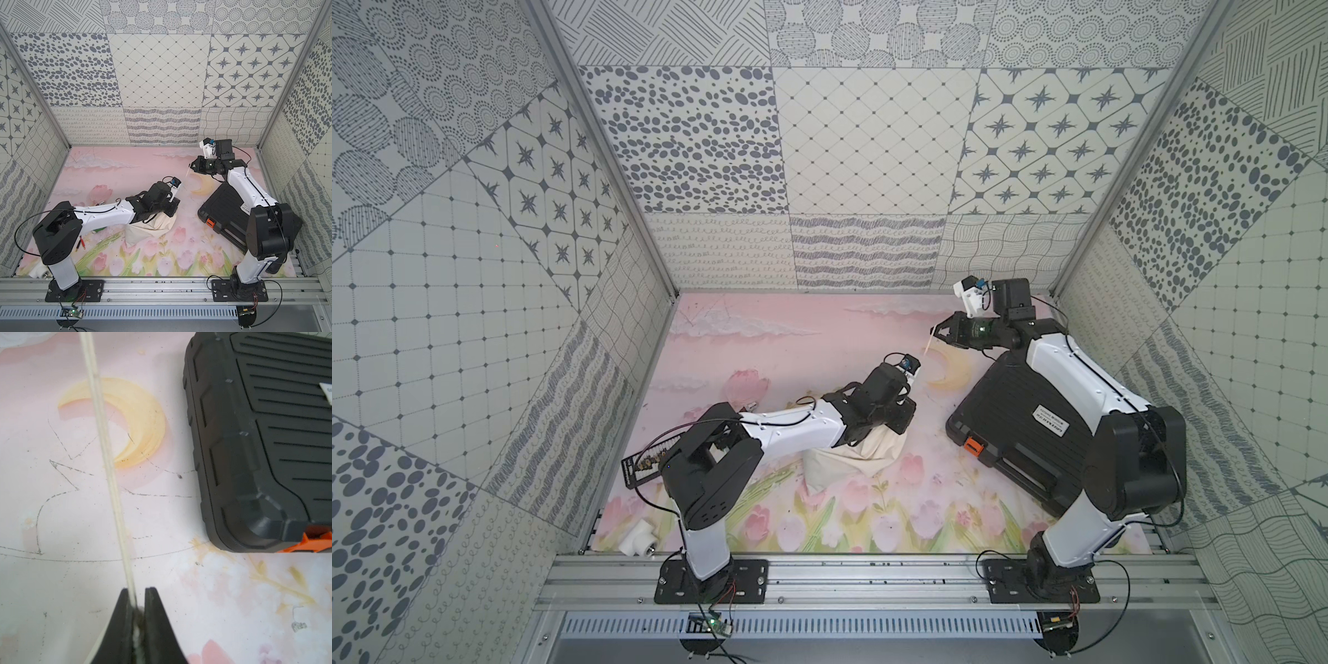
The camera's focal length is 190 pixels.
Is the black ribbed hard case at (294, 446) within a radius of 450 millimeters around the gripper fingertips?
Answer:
Yes
